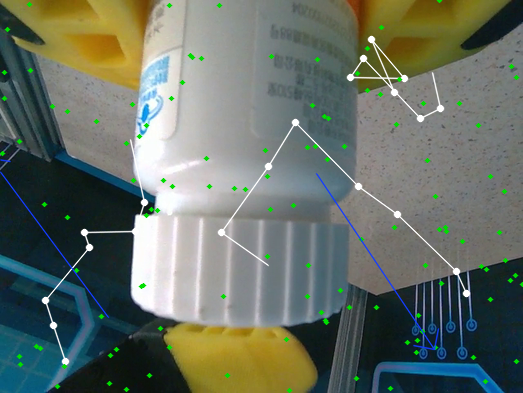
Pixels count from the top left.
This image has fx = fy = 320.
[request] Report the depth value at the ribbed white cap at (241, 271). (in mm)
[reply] 44 millimeters
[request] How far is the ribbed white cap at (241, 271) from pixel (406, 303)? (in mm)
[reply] 671 millimeters
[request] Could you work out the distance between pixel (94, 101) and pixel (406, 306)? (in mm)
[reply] 647 millimeters
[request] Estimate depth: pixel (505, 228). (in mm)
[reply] 407 millimeters
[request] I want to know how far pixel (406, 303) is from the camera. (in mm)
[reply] 618 millimeters
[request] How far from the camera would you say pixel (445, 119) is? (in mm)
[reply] 304 millimeters
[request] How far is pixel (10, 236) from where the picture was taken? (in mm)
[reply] 572 millimeters
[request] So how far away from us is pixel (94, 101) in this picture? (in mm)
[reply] 446 millimeters
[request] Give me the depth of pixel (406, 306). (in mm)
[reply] 615 millimeters
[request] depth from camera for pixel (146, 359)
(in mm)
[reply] 139 millimeters
